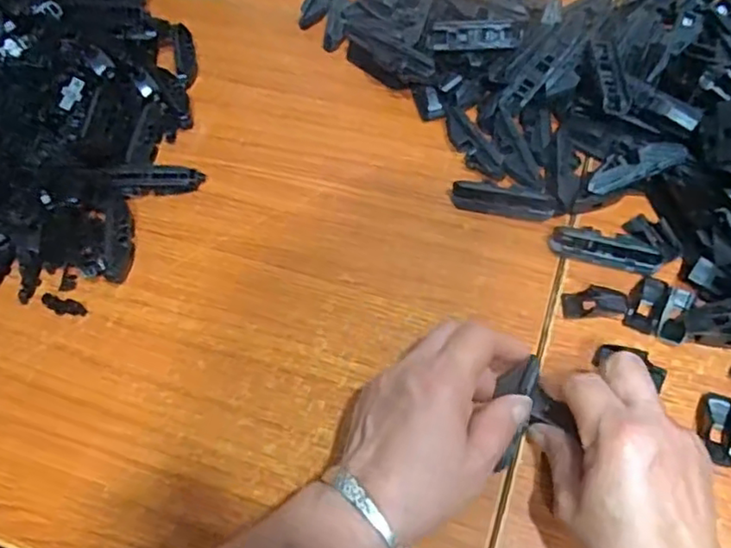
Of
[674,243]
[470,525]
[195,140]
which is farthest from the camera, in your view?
[195,140]

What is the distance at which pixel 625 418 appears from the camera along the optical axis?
311 millimetres

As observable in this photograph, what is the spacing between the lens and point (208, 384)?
16.67 inches

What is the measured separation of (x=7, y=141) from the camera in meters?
0.467

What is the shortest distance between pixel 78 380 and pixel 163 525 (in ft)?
0.400

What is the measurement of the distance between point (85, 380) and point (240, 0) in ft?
1.330

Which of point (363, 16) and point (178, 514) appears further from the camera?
point (363, 16)

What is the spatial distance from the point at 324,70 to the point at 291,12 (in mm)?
92

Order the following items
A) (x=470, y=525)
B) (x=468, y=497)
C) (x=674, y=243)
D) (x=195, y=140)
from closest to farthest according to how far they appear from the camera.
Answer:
(x=468, y=497) → (x=470, y=525) → (x=674, y=243) → (x=195, y=140)

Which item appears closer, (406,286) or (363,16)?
(406,286)

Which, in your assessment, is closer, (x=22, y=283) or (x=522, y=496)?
(x=522, y=496)

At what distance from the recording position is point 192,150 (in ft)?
1.772

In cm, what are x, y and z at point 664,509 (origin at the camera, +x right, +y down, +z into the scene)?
(13.9, 11.0, 29.5)

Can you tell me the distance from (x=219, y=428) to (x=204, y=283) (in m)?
0.111

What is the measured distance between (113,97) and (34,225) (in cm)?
12.5

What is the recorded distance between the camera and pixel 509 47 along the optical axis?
505 mm

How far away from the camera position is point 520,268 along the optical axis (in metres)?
0.450

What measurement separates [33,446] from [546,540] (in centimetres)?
32.3

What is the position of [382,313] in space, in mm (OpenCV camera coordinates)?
(12, 28, 442)

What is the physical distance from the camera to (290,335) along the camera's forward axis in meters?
0.433

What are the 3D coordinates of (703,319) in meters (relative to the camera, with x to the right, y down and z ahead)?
(0.210, 0.028, 0.390)

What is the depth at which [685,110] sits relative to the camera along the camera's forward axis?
0.450 m

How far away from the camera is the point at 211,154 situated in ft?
1.739
